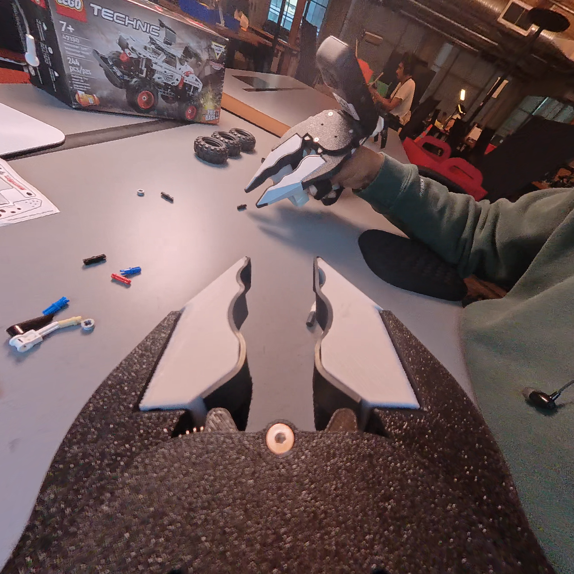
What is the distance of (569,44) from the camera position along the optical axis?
3.941m

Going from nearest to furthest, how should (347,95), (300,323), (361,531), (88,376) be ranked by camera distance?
(361,531) < (88,376) < (300,323) < (347,95)

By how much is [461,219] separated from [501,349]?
22.5 centimetres

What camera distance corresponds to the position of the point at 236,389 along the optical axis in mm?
70

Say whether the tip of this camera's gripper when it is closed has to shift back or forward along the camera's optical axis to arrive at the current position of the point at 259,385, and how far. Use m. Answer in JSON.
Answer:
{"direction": "forward", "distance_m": 0.034}

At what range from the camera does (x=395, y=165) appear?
364 mm

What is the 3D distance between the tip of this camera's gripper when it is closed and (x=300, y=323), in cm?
10.5

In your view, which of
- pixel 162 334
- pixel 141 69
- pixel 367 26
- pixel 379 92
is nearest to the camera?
pixel 162 334

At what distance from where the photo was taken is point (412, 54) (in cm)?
440.4

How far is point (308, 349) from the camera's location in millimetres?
226

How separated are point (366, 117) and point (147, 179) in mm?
292

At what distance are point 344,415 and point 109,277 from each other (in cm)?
22.2

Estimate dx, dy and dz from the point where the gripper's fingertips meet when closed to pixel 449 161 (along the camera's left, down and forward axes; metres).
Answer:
(-0.619, -0.463, 0.765)

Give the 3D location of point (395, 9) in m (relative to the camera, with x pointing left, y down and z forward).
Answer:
(-1.897, -4.850, 4.203)

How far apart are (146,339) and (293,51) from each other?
505.4cm

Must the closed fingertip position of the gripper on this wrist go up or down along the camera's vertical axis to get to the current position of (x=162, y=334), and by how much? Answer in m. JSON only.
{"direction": "down", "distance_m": 0.031}

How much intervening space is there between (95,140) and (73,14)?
0.149 m

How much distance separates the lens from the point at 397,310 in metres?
0.314

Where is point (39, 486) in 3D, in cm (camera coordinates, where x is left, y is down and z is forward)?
(12.0, 9.7, 11.7)

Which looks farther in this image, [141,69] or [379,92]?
[379,92]

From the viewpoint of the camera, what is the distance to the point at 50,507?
0.149 feet

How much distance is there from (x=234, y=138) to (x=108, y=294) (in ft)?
1.279

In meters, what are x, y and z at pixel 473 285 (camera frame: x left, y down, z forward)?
(-0.331, -0.002, 0.428)

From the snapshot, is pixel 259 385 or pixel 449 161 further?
pixel 449 161

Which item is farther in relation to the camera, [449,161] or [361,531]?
[449,161]

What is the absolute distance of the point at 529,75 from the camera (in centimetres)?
444.3

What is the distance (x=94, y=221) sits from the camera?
9.43 inches
